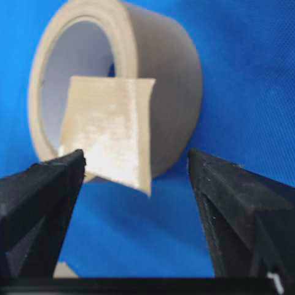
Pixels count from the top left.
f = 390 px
The tape strip at [109, 131] is at a depth of 8 inches.
From the look of it, pixel [39, 59] is 10 inches from the camera.
The distance of pixel [192, 21] from the tape strip at [109, 131] is about 3 inches.
The z-distance from the camera to pixel [161, 115] is 8 inches.
The estimated depth of pixel [90, 22] from the camera is 8 inches.
Between pixel [55, 71] and pixel [145, 223], the distance is 4 inches.
The distance between the camera and pixel [145, 223] comes out to 9 inches.
The distance from the camera to pixel [192, 21] is 9 inches.
